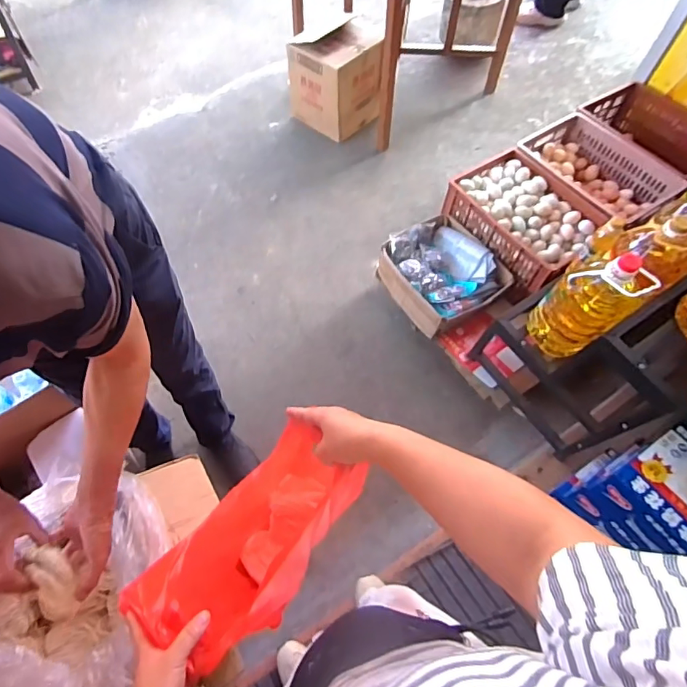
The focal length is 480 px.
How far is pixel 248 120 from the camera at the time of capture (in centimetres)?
226.7

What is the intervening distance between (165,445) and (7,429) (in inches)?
16.96

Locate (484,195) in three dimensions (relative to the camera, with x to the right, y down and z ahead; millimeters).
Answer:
(454, -494, 1633)

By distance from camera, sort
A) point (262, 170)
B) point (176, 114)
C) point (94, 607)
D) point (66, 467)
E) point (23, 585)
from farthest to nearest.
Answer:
point (176, 114) > point (262, 170) > point (94, 607) > point (66, 467) > point (23, 585)

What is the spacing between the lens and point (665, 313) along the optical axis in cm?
112.5

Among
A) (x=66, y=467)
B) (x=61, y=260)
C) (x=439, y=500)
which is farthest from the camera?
(x=66, y=467)

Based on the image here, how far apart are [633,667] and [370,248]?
170.6 centimetres

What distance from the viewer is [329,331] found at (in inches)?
68.11

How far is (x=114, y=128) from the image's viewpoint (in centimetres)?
221.4

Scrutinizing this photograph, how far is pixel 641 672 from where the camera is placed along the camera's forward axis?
0.24 m

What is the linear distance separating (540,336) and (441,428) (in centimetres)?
45.8

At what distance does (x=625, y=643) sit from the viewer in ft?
0.85

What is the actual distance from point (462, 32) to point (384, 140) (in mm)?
742

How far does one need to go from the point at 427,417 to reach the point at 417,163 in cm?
113.8

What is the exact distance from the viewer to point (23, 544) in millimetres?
692

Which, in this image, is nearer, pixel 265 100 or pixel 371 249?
pixel 371 249

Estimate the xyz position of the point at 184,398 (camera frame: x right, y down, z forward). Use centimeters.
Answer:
(-43.8, 14.8, 126.7)

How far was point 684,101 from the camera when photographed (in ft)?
5.96

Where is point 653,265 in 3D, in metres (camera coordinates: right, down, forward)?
(0.704, -0.185, 1.193)

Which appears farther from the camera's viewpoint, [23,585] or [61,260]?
[23,585]

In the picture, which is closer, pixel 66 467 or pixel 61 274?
pixel 61 274

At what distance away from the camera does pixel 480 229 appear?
5.321 ft

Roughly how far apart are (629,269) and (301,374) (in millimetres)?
985
